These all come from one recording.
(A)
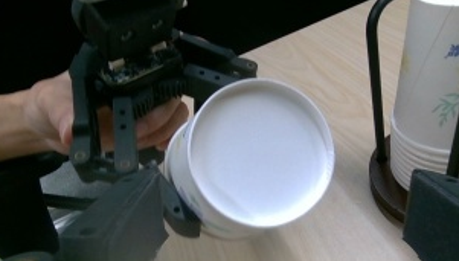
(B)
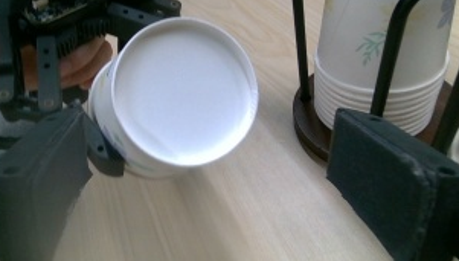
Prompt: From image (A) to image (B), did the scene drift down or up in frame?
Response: Up

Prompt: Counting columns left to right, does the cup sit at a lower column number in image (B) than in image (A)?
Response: Yes

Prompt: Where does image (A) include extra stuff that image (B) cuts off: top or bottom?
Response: Top

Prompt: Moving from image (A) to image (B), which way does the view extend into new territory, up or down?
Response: Down

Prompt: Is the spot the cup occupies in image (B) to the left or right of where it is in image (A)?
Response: Left

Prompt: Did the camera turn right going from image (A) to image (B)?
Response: Yes

